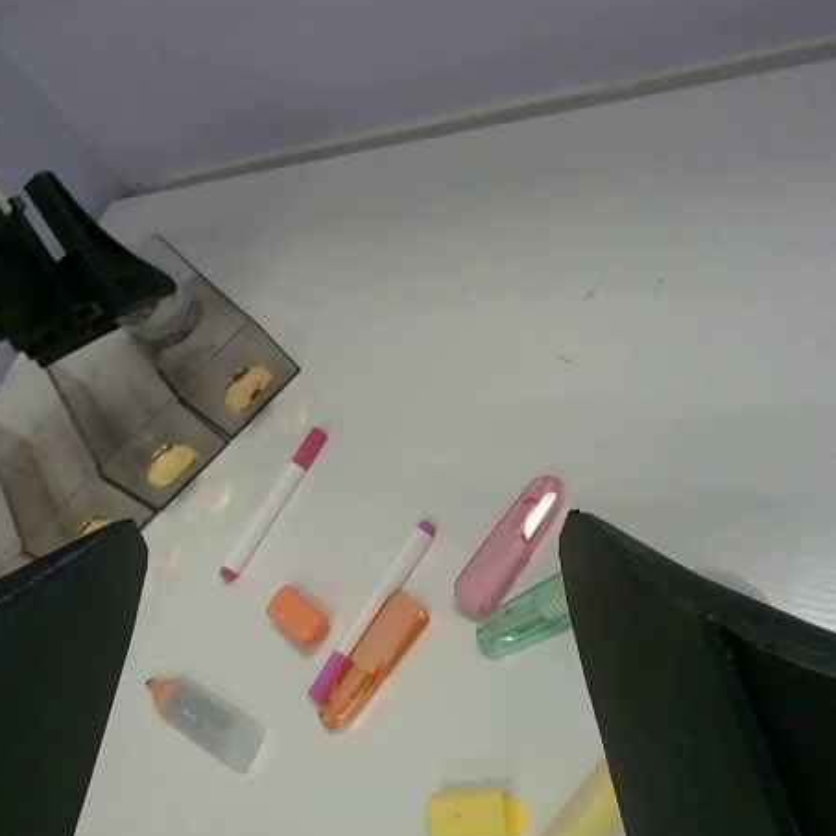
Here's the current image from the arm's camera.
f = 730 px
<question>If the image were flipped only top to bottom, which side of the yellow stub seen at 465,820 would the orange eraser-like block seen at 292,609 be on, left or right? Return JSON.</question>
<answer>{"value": "left"}</answer>
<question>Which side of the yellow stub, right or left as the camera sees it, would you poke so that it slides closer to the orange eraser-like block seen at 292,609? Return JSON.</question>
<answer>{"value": "right"}</answer>
